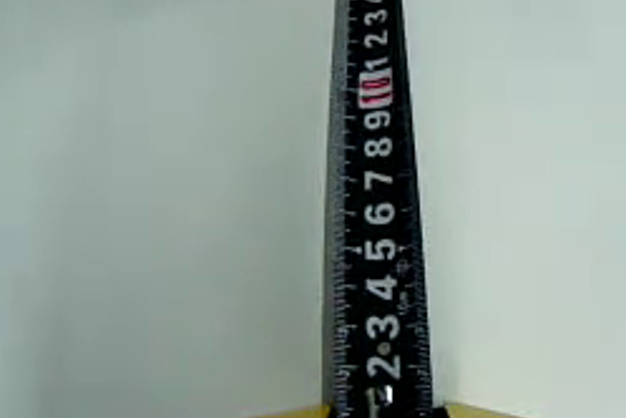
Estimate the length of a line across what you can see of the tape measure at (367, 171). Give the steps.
Real size ~ 2.2 cm
Endpoints: (330, 171), (416, 171)
Apparent size = 416 - 330 = 86 px
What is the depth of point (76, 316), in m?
0.140
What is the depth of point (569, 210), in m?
0.154
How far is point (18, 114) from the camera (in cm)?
17.3
